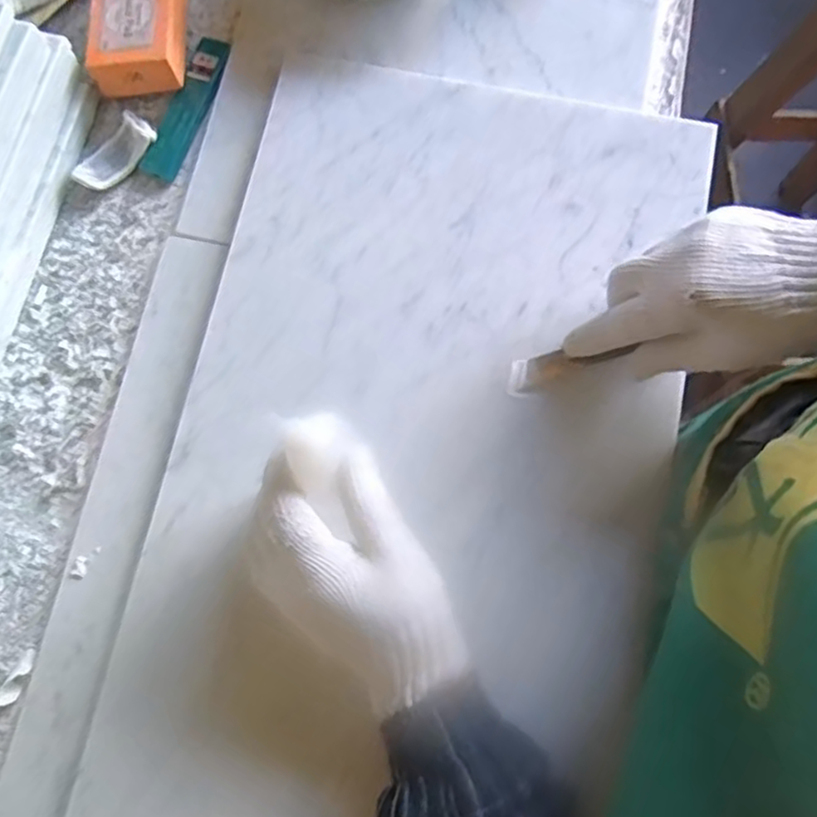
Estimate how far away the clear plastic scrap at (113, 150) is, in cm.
47.1
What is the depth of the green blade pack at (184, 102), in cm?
47.7
